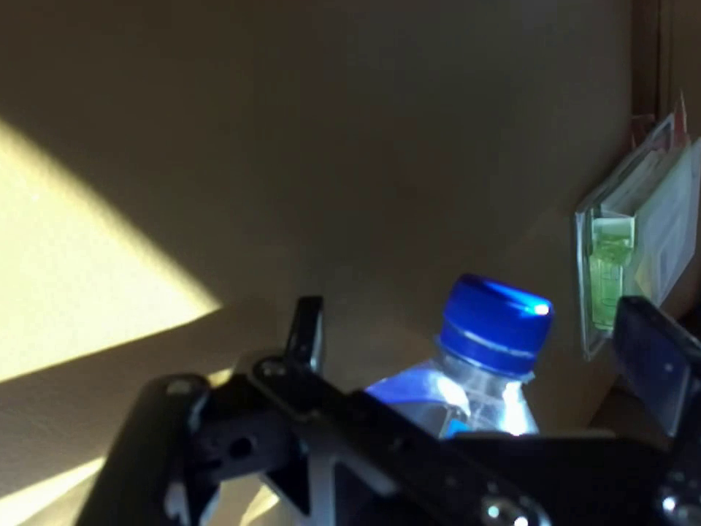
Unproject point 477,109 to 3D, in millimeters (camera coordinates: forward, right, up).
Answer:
(208, 50, 60)

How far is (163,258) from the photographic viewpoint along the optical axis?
14.7 centimetres

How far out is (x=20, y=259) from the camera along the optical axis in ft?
0.420

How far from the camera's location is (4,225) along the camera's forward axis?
125mm

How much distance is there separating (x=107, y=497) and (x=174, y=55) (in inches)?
4.09

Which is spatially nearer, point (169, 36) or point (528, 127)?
point (169, 36)

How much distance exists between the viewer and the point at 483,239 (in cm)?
22.4

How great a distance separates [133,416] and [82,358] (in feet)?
0.158

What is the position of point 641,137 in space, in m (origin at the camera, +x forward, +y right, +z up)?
(0.290, 0.161, 0.069)

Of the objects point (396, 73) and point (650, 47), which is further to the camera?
point (650, 47)

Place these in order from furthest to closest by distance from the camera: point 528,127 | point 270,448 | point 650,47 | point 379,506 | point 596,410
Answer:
point 596,410 > point 650,47 > point 528,127 > point 270,448 > point 379,506

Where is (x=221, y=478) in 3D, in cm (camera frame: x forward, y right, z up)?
(11.5, -2.7, -4.6)

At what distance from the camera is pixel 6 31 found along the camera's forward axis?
0.386 feet

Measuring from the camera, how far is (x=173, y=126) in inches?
5.55

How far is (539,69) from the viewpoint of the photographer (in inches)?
8.97

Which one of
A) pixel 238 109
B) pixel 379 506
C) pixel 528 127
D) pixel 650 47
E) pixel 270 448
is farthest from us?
pixel 650 47

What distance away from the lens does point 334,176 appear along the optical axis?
0.571 ft

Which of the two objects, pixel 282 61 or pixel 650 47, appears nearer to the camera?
pixel 282 61

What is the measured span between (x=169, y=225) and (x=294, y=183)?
0.131 ft

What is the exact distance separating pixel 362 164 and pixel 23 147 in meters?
0.096

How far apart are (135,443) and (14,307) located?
5.9cm

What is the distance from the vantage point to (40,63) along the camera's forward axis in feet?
0.401
